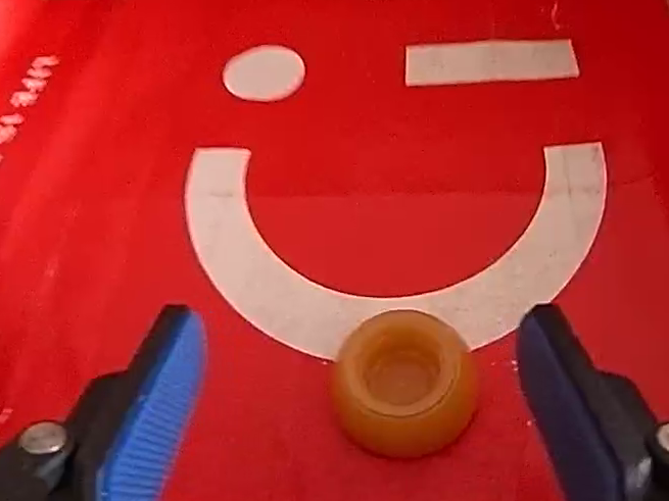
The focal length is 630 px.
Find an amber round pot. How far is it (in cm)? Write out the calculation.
Pixel: (407, 397)
Edges: (331, 389), (476, 381)
Size in pixels = sqrt((476 - 331)^2 + (389 - 381)^2) = 145 px
Physical size: about 3.3 cm
Depth = focal length * physical size / size in pixels = 630 * 3.3 / 145 = 14.3 cm
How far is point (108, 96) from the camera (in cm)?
24.5
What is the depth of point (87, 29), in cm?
28.5
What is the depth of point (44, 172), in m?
0.220
